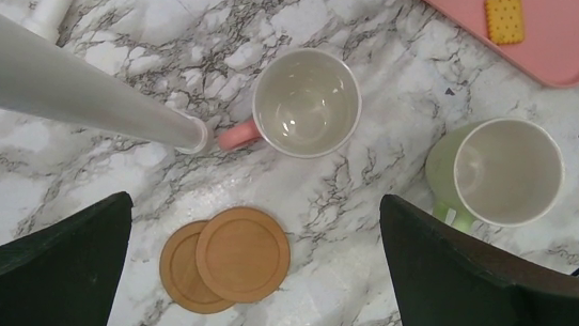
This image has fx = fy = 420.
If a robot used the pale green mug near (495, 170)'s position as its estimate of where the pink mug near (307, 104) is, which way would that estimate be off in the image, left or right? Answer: Right
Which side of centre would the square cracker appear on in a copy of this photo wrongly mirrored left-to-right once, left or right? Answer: Left
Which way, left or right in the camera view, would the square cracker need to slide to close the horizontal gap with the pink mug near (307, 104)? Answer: Left
